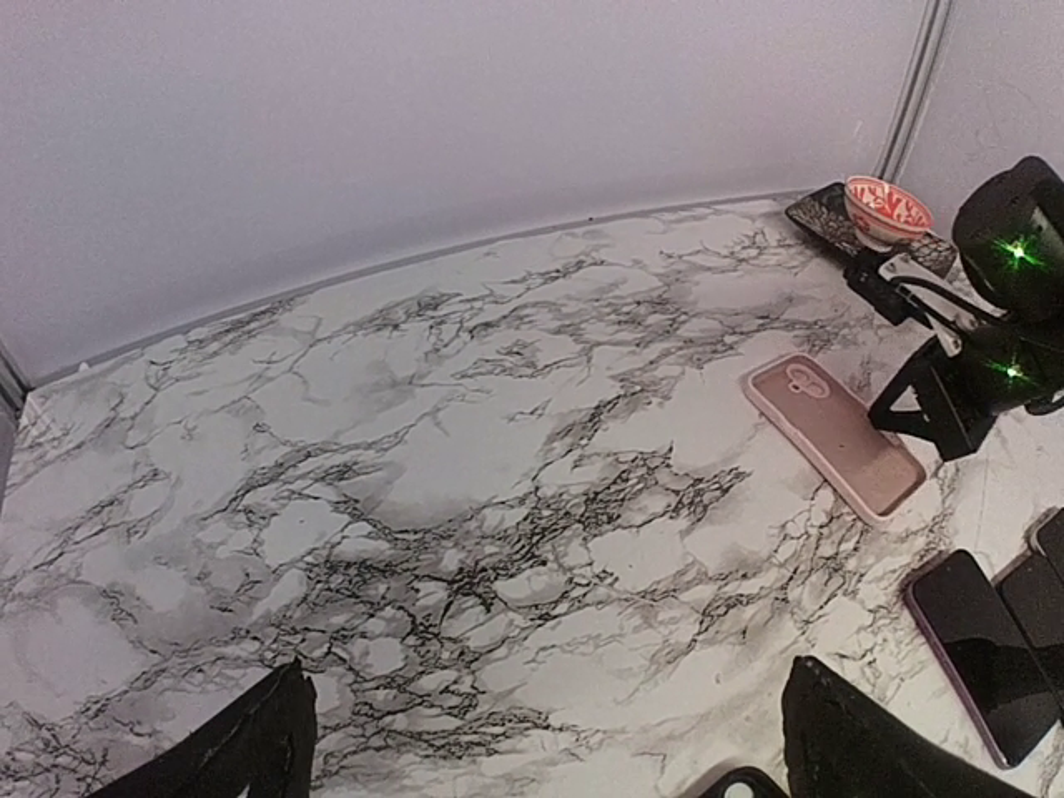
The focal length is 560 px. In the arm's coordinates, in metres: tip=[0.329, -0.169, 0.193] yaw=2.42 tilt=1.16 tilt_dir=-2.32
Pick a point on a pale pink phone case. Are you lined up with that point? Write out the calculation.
Pale pink phone case: at (800, 398)
Going straight down, the gripper lands at: (527, 777)
Offset right in the picture ≈ 0.210 m
Offset up in the picture ≈ 0.254 m
Picture right, in the arm's axes = (cos(yaw), sin(yaw)) = (cos(2.42), sin(2.42)) = (-0.751, 0.661)
Picture up, in the arm's axes = (-sin(yaw), cos(yaw)) = (-0.661, -0.751)
Move = offset right × picture right + offset up × picture up = 0.210 × (-0.751, 0.661) + 0.254 × (-0.661, -0.751) = (-0.326, -0.052) m
Target = tip + move = (0.329, -0.169) + (-0.326, -0.052) = (0.003, -0.221) m
Length of the move = √((-0.326)² + (-0.052)²) = 0.330 m
Lined up (within 0.02 m)? 0.330 ≥ 0.02, so no
